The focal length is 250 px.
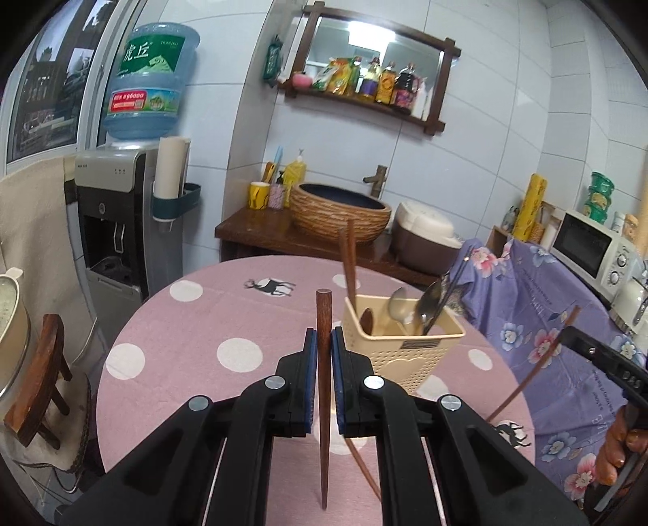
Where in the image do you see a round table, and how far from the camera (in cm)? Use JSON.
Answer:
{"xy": [170, 324], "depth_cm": 35.1}

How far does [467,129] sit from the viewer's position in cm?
93.1

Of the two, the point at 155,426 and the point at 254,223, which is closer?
the point at 155,426

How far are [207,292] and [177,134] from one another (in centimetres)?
62.2

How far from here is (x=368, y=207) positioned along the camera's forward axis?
1.012 m

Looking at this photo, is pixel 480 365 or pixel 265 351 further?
pixel 480 365

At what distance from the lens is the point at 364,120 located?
0.967 meters

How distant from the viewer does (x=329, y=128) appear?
3.259ft

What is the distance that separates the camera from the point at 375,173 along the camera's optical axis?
1082mm

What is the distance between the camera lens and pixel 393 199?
113.5 centimetres

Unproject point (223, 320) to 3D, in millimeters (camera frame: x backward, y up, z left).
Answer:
(-400, -85, 175)

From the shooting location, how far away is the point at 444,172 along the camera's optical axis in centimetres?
105.2

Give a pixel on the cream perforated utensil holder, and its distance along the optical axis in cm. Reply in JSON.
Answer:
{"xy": [405, 352], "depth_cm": 24.3}

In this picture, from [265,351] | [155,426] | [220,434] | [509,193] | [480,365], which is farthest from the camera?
[509,193]

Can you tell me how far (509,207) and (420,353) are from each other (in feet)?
4.406

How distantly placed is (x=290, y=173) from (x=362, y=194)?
33.0 cm

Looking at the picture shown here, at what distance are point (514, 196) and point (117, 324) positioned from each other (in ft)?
6.565

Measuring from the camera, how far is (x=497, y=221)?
113.7 cm

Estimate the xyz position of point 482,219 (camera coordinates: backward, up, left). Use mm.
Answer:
(-1143, 284, -870)
